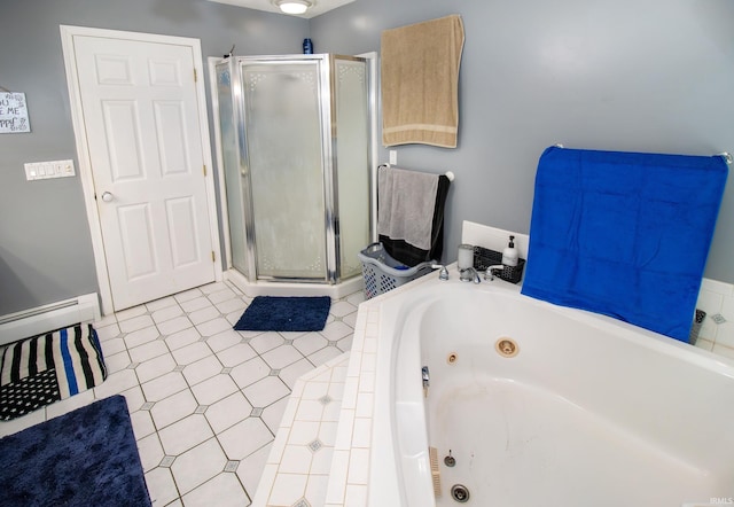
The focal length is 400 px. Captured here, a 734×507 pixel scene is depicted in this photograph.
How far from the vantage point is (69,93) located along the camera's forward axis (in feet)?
8.52

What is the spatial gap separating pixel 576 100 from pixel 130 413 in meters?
2.67

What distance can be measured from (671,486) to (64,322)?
354 centimetres

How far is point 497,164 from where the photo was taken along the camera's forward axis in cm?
228

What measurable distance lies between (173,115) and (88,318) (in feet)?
5.34

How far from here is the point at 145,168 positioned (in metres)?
3.01

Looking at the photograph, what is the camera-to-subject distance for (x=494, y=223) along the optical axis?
2.37 meters

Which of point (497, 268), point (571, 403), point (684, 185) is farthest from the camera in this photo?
point (497, 268)

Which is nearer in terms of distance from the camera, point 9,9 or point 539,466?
point 539,466

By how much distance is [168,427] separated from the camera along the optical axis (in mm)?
1948

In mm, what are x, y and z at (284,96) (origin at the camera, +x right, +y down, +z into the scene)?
(-603, -1150, 2947)

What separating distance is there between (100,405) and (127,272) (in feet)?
4.11

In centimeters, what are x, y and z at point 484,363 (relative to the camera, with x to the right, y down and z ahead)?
(62, 58, 211)

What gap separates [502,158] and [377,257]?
3.92 ft

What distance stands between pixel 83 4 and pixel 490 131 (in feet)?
8.83

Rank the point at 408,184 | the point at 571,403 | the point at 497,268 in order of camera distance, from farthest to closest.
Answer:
the point at 408,184 > the point at 497,268 > the point at 571,403

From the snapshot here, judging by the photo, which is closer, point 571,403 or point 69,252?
point 571,403

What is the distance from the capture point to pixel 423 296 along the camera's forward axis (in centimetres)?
206

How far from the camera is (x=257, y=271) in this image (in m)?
3.35

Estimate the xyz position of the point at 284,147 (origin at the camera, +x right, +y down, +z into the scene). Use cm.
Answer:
(-62, -81, 305)

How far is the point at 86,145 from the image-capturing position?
272 cm

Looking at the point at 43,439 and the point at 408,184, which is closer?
the point at 43,439

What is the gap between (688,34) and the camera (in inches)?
59.4
